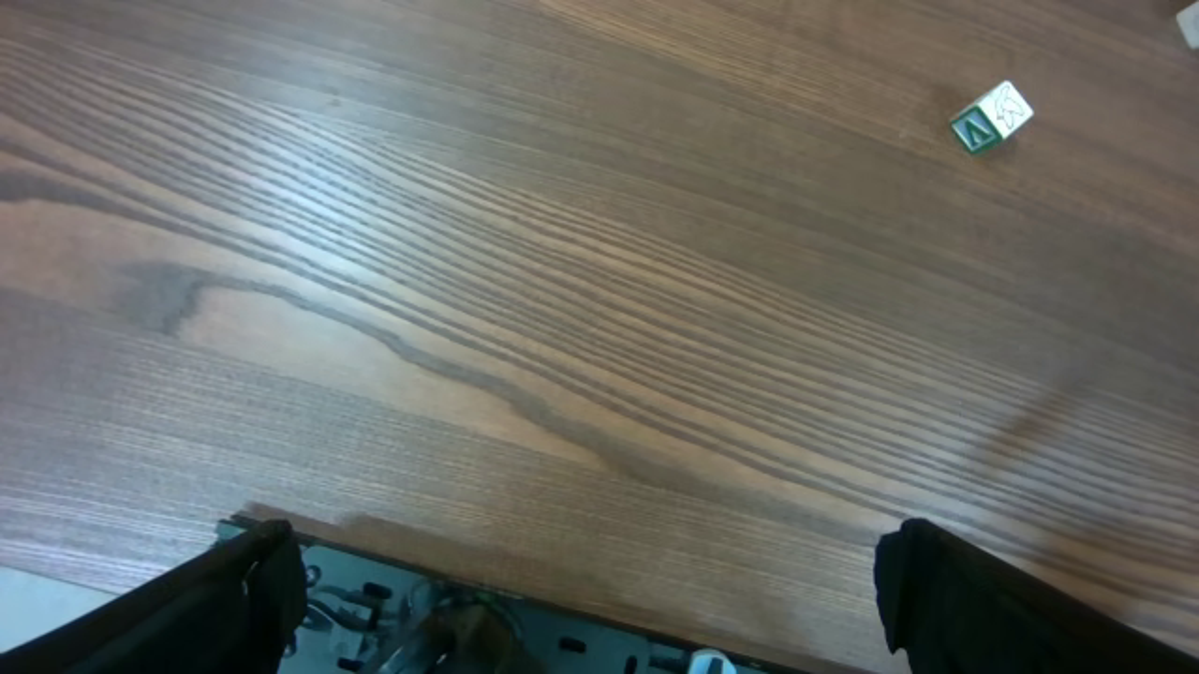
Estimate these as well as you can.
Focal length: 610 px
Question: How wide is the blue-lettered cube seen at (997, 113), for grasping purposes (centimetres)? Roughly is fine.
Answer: 3 cm

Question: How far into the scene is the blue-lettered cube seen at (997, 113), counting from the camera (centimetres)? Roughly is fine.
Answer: 39 cm

